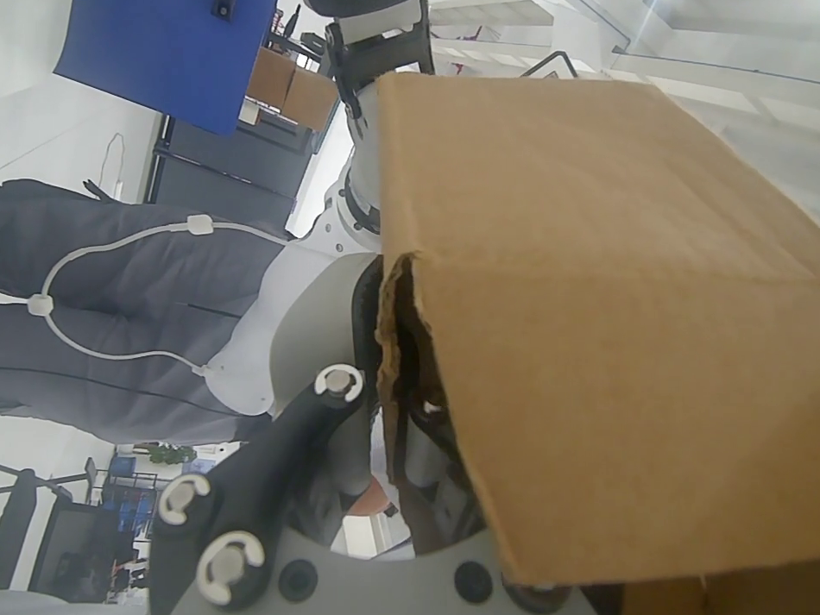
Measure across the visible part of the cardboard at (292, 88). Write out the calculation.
Physical span ≈ 8.1 cm
Endpoints: (279, 112), (303, 69)
Span in pixels = sqrt((303 - 279)^2 + (112 - 69)^2) = 49 px
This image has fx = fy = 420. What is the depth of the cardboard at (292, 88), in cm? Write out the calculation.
Distance from the camera = focal length * physical span / span in pixels = 420 * 8.1 / 49 = 69.4 cm
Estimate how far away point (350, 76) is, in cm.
19.3
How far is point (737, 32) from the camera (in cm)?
410.6
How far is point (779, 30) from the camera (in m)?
3.752
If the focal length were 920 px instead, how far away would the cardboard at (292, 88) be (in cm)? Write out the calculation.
Distance from the camera = focal length * physical span / span in pixels = 920 * 8.1 / 49 = 152.1 cm
